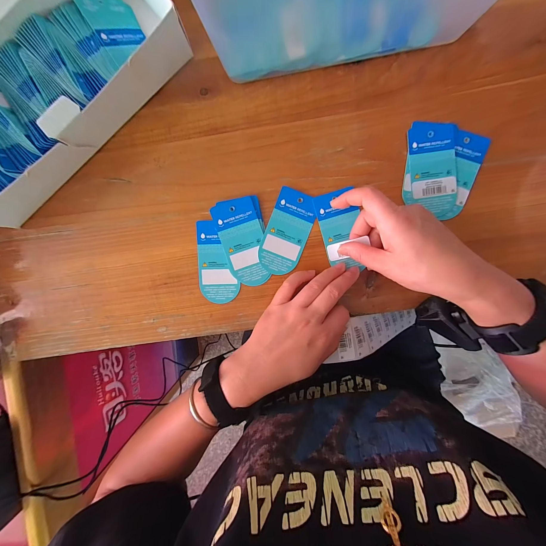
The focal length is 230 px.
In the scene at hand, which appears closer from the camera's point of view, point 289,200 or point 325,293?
point 325,293

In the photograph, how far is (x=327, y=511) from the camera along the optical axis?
0.554 ft

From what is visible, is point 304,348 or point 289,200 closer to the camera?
point 304,348

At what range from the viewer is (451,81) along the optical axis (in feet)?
0.806

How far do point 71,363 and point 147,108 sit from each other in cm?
41.4

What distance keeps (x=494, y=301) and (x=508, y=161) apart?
17.0 centimetres

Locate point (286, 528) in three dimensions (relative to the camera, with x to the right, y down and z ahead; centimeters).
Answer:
(0.9, 17.6, 16.2)

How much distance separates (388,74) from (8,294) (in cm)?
49.7

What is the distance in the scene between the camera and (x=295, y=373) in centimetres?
22.2

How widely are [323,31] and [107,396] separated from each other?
67.2 cm

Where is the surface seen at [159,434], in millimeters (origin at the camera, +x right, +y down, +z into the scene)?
(-117, 167, 242)

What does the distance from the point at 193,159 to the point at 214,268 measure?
4.80 inches

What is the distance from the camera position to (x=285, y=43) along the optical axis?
0.773 feet

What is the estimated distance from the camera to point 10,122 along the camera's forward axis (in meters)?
0.220

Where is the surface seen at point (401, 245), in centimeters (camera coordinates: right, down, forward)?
(10.8, -2.3, 19.6)

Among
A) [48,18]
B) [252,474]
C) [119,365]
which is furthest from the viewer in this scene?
[119,365]

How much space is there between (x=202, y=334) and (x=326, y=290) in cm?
15.5

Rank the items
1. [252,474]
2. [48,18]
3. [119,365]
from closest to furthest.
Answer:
1. [252,474]
2. [48,18]
3. [119,365]

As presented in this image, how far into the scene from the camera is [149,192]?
0.859ft

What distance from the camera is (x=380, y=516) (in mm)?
163

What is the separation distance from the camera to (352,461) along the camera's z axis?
19.0cm

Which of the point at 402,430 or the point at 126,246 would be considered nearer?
the point at 402,430

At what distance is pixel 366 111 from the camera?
9.84 inches
